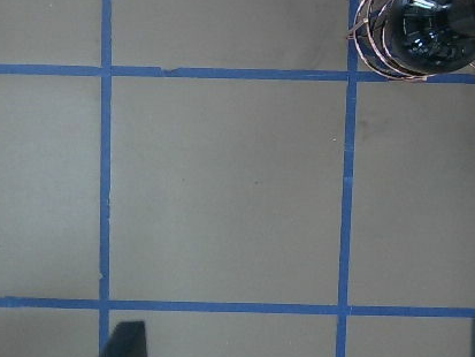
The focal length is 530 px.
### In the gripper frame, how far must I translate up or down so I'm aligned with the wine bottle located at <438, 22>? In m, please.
0.11 up

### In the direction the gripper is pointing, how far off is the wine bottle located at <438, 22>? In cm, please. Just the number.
20

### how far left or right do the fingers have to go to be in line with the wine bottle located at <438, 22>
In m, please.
0.10 right

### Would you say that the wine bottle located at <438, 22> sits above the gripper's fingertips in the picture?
yes

